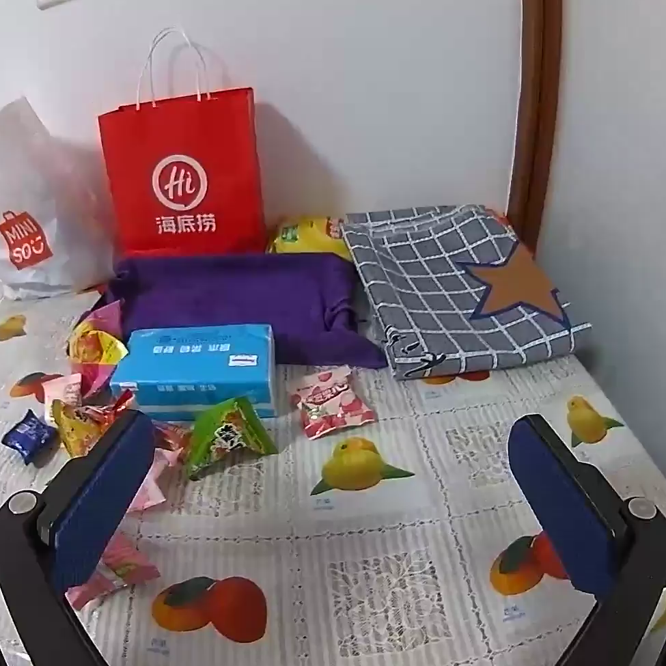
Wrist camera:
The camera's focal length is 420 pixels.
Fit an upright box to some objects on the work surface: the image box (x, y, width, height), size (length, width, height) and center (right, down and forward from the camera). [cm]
1. green snack packet: [185, 397, 92, 83]; [7.7, 3.9, 6.1]; [-9.2, 8.5, 34.1] cm

